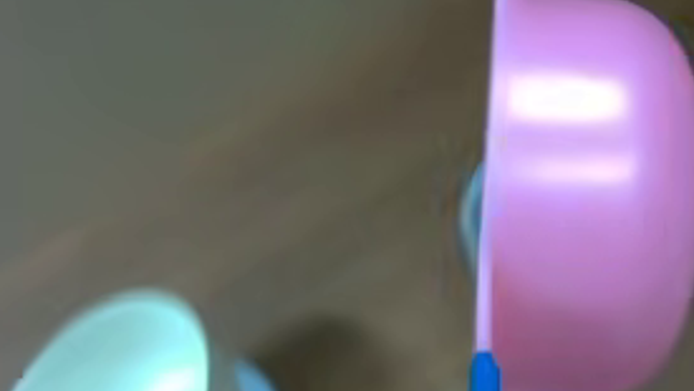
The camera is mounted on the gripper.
the surface at (276, 195) distance from viewpoint - 70.4 centimeters.
the surface at (243, 349) distance from viewpoint - 62.8 centimeters.
distance from camera to the surface at (253, 341) - 62.7 centimeters.
